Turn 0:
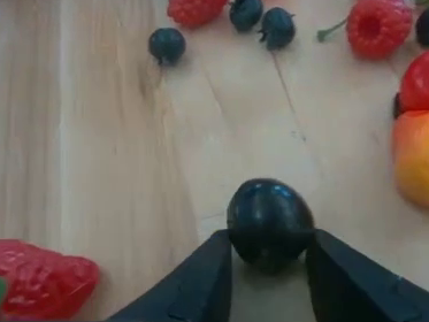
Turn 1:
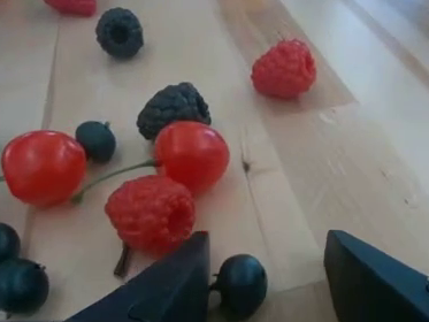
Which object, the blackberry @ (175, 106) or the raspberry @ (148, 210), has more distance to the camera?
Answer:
That would be the blackberry.
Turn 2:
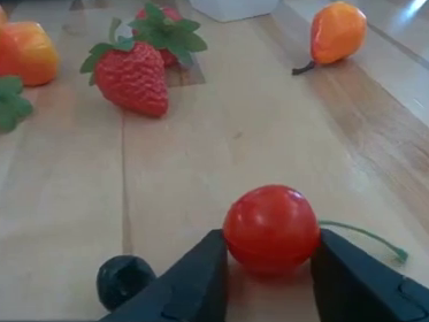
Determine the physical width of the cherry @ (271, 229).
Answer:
Best guess: 2.4 cm.
